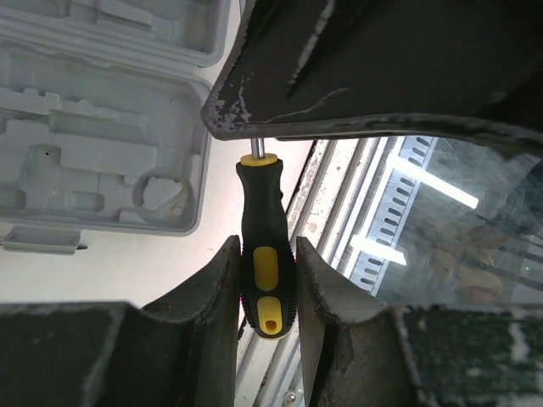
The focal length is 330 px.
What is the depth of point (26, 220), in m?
0.219
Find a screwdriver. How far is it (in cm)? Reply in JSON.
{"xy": [268, 266], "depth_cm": 13.0}
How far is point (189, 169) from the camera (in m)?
0.259
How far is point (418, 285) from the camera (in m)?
0.370
